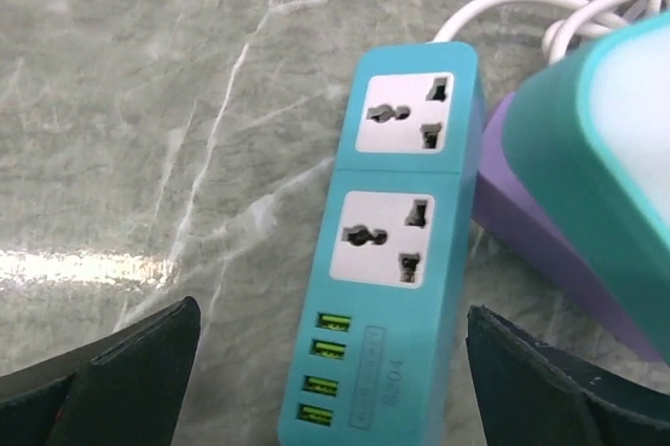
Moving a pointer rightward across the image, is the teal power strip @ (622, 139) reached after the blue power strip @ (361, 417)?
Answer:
Yes
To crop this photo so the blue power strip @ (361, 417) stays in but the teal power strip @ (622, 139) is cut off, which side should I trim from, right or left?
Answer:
Right
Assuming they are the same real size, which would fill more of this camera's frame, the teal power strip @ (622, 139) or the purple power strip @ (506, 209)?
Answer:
The teal power strip
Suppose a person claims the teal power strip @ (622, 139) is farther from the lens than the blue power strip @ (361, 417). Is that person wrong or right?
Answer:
Wrong
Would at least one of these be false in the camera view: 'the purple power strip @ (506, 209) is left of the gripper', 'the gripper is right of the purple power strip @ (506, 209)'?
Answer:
Yes
